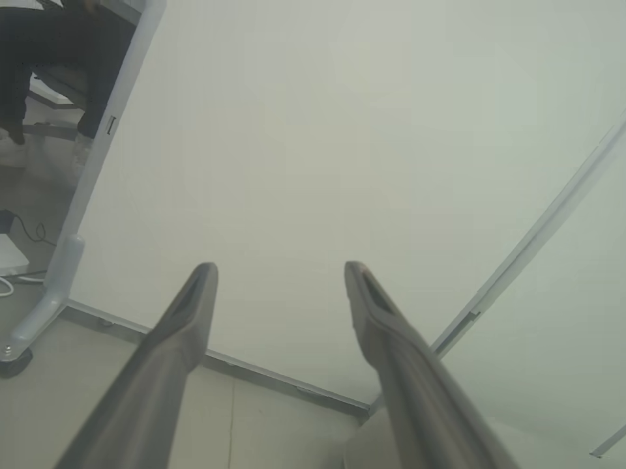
nearest pick (pixel 276,308, pixel 492,380):
pixel 276,308
distance from camera to pixel 104,312:
69.7 cm
depth reading for pixel 253,185:
63.9 cm
proximity winner pixel 265,318 vs pixel 520,398:
pixel 265,318
depth at pixel 169,105:
54.3 cm
